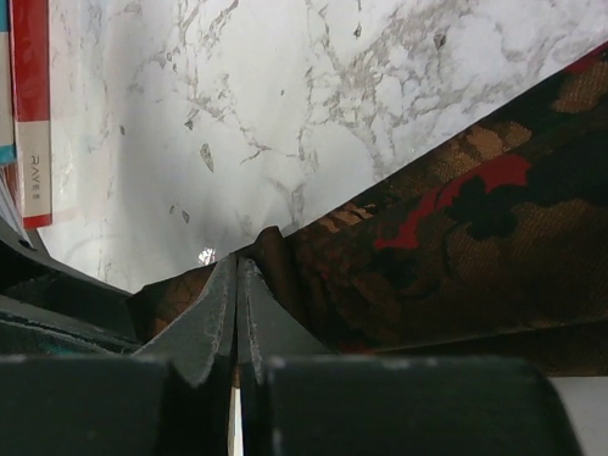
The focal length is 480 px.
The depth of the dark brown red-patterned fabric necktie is 89 mm.
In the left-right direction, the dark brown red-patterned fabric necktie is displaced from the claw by 49 mm to the right.
